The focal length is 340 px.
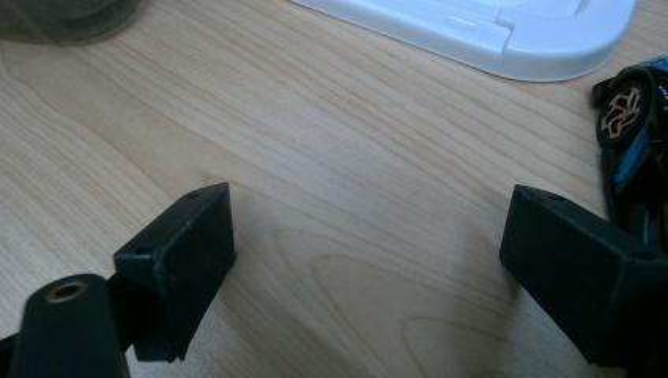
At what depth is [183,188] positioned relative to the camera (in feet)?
0.367

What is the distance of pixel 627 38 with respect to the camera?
0.474 feet

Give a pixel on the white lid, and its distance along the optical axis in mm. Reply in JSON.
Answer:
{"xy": [490, 24], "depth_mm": 132}

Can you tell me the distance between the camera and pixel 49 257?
0.101 m

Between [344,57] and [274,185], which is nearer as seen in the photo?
[274,185]

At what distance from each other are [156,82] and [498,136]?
0.131m

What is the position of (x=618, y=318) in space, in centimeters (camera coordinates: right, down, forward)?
(5.0, 2.3, 6.0)

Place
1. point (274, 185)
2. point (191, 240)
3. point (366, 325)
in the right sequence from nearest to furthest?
1. point (191, 240)
2. point (366, 325)
3. point (274, 185)

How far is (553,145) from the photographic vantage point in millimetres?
119

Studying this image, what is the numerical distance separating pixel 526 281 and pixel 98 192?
0.129m

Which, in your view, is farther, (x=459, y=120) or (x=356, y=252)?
(x=459, y=120)

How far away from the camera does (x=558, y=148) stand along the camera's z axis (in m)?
0.118

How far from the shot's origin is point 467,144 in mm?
119

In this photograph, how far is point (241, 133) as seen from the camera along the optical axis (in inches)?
4.81

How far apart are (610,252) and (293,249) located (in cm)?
7.4

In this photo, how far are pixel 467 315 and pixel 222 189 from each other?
0.239 feet

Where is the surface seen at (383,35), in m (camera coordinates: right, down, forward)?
(0.021, -0.066, 0.146)

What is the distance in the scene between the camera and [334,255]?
10.1 centimetres

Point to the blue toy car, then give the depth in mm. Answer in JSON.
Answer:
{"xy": [630, 133], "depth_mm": 104}
